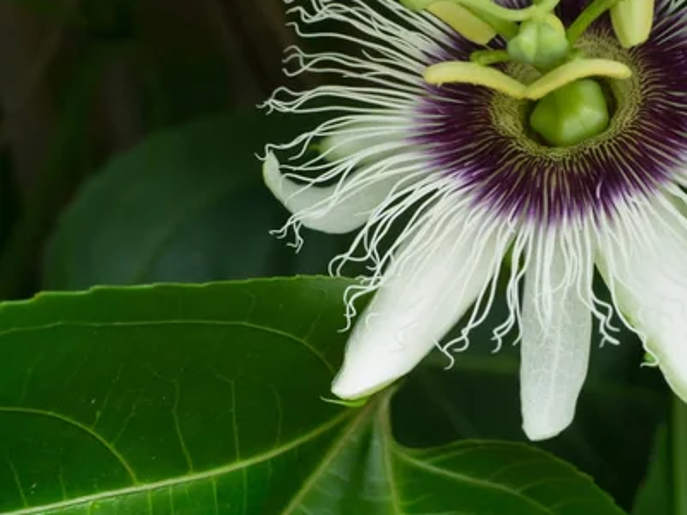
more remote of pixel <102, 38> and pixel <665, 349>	pixel <102, 38>
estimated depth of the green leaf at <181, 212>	0.258 meters
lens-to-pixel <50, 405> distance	0.199 meters
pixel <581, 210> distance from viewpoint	0.215 meters
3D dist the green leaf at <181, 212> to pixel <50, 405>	0.062 meters
